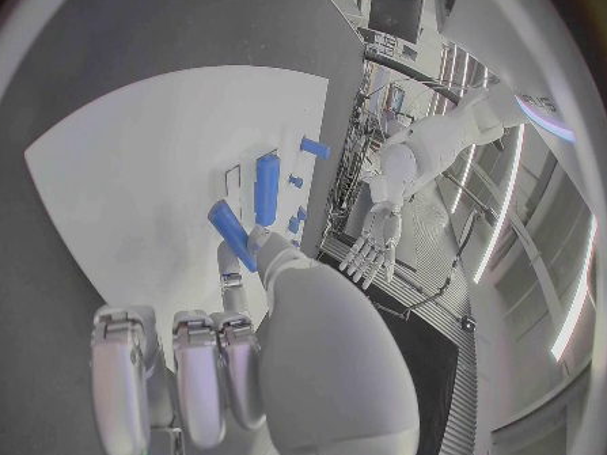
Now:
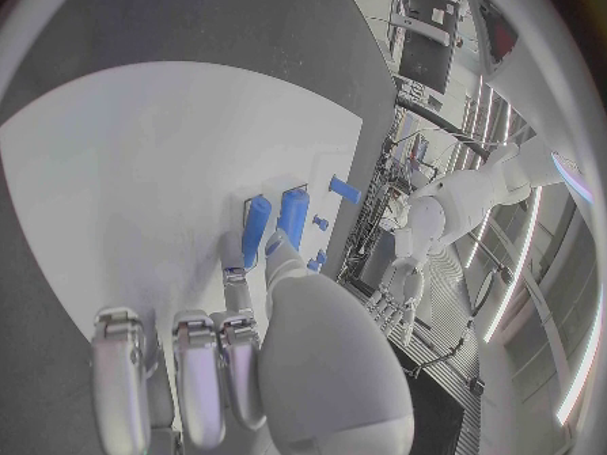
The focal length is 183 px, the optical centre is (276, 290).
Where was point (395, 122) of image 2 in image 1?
[366, 77]
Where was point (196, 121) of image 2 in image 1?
[179, 116]
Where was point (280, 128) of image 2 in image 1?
[249, 105]
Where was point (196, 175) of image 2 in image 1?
[184, 159]
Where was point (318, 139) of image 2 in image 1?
[285, 107]
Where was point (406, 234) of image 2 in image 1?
[380, 180]
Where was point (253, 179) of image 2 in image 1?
[230, 153]
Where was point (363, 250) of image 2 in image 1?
[345, 205]
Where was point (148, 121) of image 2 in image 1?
[143, 123]
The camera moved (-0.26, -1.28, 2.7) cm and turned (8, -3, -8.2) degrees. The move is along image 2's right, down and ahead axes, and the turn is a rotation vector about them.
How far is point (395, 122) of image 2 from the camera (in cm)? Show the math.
Match in image 1: (366, 77)
Lens distortion: too large to triangulate
Depth by eye ≈ 48.4 cm
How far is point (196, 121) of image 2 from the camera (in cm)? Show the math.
Match in image 1: (179, 116)
Lens distortion: too large to triangulate
Depth by eye ≈ 7.3 cm
